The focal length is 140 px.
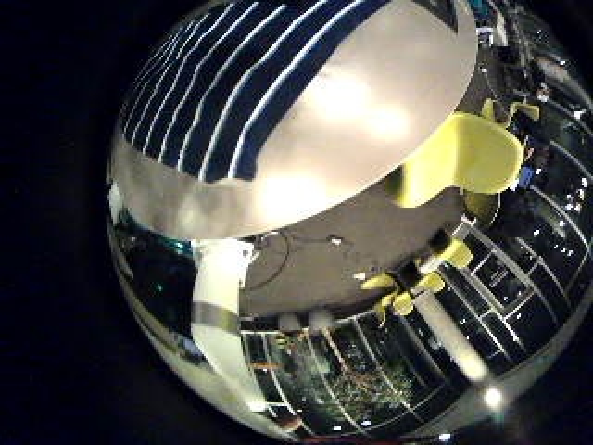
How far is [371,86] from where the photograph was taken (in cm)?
12.8

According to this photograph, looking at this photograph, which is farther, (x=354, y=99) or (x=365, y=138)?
(x=365, y=138)

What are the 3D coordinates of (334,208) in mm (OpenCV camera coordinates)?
(-176, 104, 1140)

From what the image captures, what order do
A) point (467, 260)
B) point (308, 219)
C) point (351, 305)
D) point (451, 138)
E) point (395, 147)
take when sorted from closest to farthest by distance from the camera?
point (395, 147) < point (451, 138) < point (308, 219) < point (467, 260) < point (351, 305)

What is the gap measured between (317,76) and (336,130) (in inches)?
2.31

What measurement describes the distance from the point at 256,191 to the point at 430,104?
26.0 centimetres

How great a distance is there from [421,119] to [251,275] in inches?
73.52

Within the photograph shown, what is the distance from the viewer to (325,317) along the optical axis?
2.09 metres

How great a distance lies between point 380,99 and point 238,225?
9.18 inches

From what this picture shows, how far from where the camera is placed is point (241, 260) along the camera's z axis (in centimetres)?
22.4

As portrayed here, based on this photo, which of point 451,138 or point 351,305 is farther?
point 351,305

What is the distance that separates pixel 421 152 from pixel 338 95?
0.60 metres

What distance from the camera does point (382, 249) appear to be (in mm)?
1796

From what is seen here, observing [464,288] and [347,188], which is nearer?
[347,188]

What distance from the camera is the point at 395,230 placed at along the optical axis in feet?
5.52

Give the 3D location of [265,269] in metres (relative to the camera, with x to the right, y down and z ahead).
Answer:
(-0.948, 0.778, 1.198)

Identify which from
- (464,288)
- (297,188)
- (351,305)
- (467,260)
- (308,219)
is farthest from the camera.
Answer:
(464,288)

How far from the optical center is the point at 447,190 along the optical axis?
174.4 centimetres

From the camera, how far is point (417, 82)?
5.61 inches

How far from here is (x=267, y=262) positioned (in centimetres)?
115.7

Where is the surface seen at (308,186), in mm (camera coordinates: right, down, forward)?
(-56, -11, 160)

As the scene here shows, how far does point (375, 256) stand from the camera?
1.83 meters

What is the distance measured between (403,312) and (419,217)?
238.6cm
